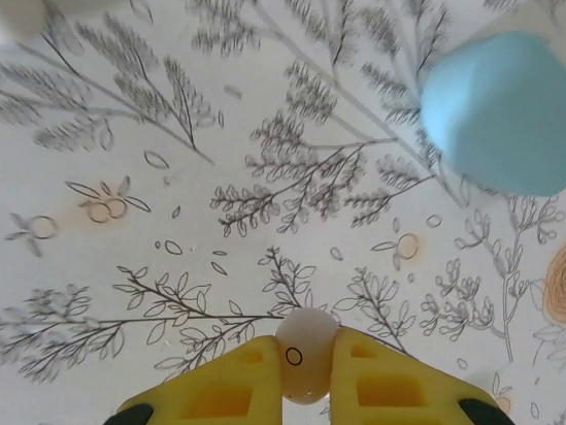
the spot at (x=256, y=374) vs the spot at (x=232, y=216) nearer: spot at (x=256, y=374)
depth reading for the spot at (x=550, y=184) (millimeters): 124
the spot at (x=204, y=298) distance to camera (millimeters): 115
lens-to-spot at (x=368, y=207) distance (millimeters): 130
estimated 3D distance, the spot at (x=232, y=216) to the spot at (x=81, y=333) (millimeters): 49
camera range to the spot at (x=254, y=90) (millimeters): 111
